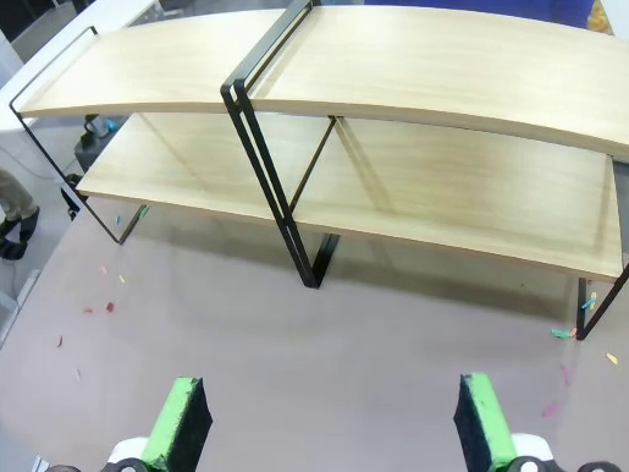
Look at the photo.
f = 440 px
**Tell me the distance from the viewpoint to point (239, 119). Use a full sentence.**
The camera is separated from point (239, 119) by 40.6 cm.

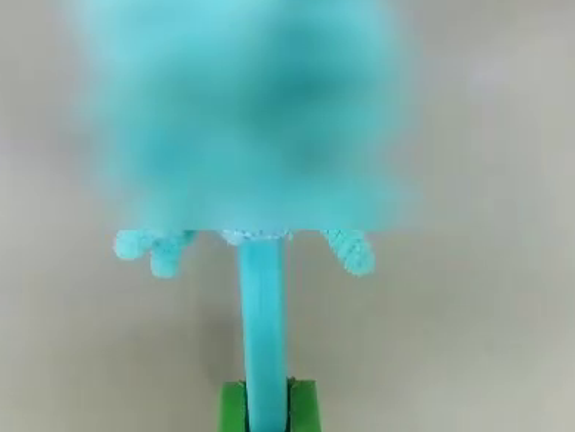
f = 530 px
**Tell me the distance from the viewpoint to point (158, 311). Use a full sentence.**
The camera is separated from point (158, 311) by 21.5 cm.

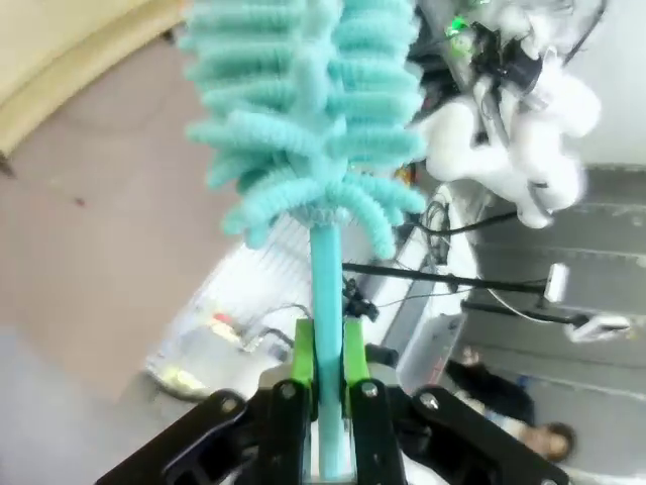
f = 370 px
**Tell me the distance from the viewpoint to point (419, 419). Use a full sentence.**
The camera is separated from point (419, 419) by 9.4 cm.

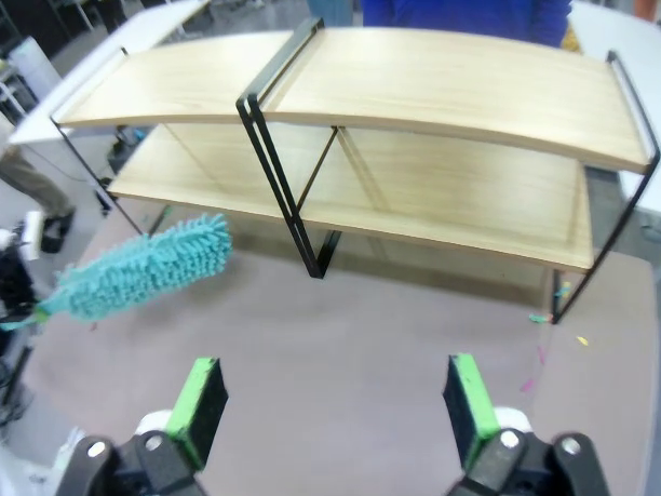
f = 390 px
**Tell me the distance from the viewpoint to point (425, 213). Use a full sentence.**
The camera is separated from point (425, 213) by 49.7 cm.

